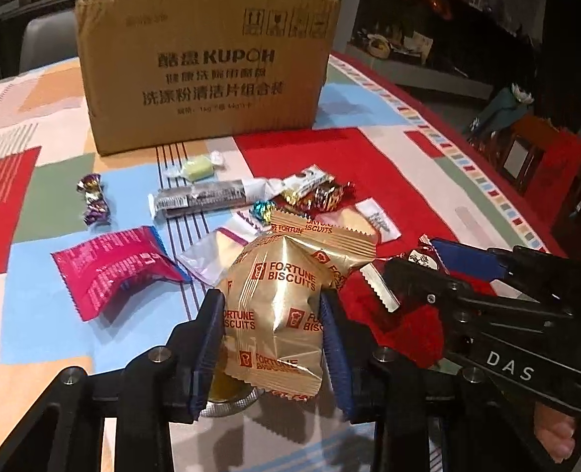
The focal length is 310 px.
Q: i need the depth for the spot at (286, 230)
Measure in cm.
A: 11.9 centimetres
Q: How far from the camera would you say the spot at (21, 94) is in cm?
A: 31.7 centimetres
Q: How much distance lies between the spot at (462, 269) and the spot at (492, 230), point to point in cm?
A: 14.6 centimetres
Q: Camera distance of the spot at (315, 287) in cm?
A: 11.0 centimetres
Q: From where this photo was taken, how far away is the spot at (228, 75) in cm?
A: 23.8 centimetres
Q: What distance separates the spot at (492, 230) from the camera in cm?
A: 27.3 centimetres
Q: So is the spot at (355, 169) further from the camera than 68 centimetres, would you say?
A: nope
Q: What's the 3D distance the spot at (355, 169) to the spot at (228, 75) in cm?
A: 15.1 centimetres
